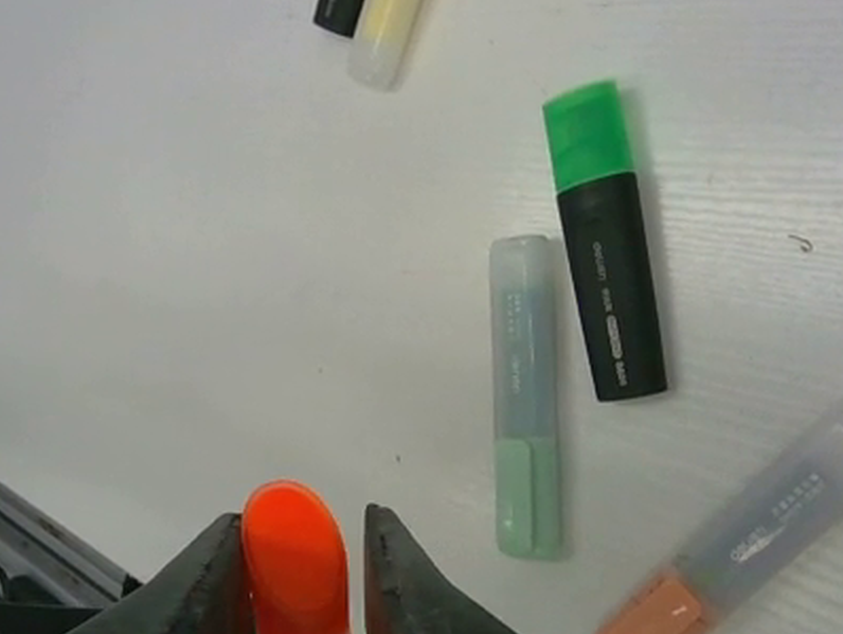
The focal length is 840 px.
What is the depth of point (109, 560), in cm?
52.7
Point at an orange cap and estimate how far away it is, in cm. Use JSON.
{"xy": [293, 537], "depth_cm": 13.6}
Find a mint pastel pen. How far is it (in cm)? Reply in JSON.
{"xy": [524, 266], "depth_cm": 29.8}
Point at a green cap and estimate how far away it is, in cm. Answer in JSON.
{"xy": [583, 119], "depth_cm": 27.5}
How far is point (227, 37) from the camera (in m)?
0.414
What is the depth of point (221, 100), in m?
0.420
